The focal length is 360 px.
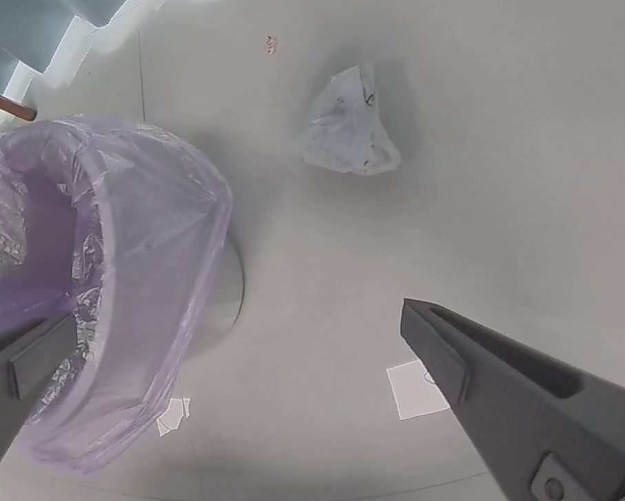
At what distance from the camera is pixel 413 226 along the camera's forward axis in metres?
0.377

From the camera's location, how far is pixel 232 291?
1.362ft

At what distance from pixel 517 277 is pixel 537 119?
168 mm

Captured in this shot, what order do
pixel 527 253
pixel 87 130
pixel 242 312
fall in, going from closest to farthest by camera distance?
pixel 87 130 < pixel 527 253 < pixel 242 312

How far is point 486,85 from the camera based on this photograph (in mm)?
366

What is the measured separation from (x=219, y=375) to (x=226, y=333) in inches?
1.97

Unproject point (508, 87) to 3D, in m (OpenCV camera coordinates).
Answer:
(0.231, -0.166, 0.360)

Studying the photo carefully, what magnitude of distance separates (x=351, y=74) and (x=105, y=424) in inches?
14.79

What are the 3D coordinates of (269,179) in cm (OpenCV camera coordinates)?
(-5.1, -8.3, 41.8)

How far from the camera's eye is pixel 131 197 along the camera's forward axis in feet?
0.608

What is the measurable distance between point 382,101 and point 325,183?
0.118m

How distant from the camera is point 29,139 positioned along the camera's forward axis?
20.1 cm

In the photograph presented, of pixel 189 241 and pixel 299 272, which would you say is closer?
pixel 189 241

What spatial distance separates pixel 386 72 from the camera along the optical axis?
1.291 ft

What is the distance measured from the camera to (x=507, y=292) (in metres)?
0.351

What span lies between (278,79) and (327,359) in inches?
13.37

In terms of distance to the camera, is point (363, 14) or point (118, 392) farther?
point (363, 14)

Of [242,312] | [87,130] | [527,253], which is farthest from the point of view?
[242,312]

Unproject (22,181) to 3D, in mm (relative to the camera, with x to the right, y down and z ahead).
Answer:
(-237, -43, 232)

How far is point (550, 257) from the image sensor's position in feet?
1.124

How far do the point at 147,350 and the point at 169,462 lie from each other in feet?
0.997

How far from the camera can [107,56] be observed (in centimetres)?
51.0
